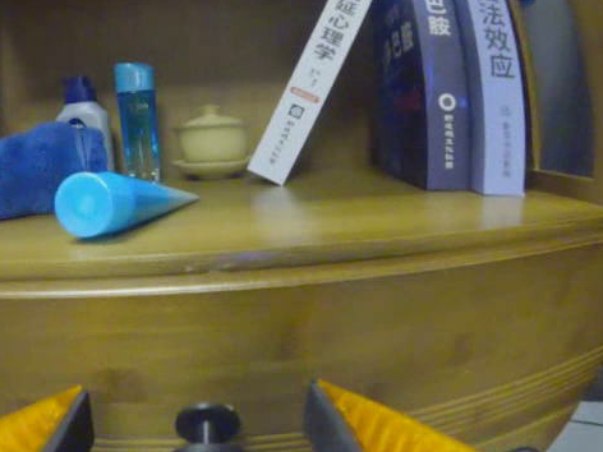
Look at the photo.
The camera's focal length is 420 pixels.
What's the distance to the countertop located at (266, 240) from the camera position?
17.5 centimetres

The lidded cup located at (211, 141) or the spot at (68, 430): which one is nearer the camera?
The spot at (68, 430)

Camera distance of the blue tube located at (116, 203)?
17.1 centimetres

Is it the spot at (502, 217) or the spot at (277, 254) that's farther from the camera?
The spot at (502, 217)

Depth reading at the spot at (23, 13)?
38.8 centimetres

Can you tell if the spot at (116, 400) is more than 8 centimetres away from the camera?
Yep

